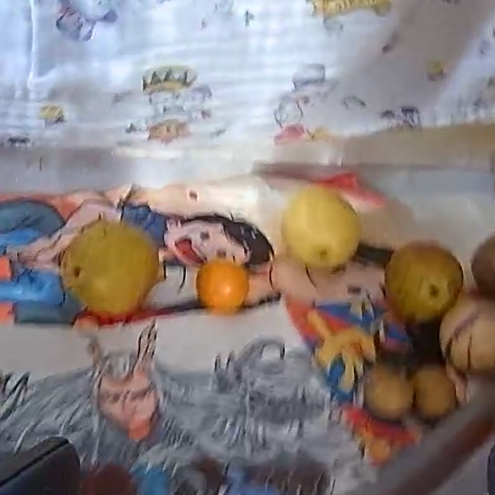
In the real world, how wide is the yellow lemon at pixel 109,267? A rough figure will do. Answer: 53mm
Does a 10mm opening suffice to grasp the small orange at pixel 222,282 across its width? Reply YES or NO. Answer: NO
